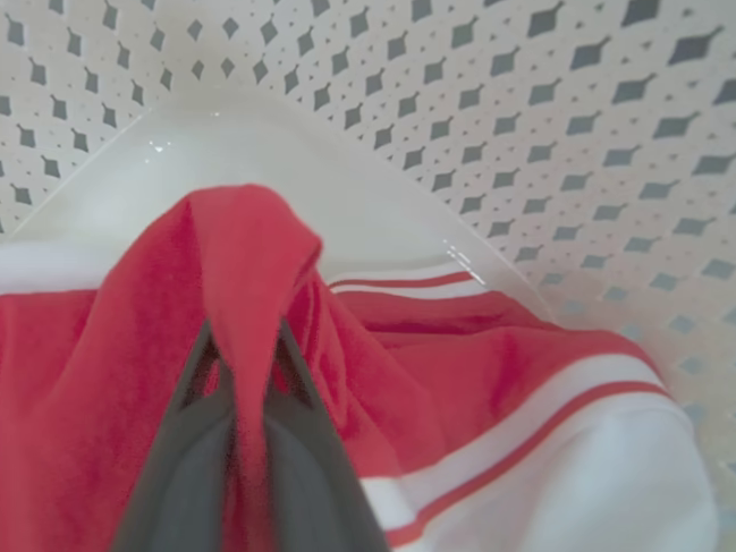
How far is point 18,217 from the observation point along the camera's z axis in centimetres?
17.9

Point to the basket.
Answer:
(324,1)

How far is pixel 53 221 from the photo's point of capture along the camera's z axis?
0.187 m

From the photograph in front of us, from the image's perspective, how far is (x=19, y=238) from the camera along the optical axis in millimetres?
182

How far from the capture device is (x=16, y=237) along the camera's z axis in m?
0.183
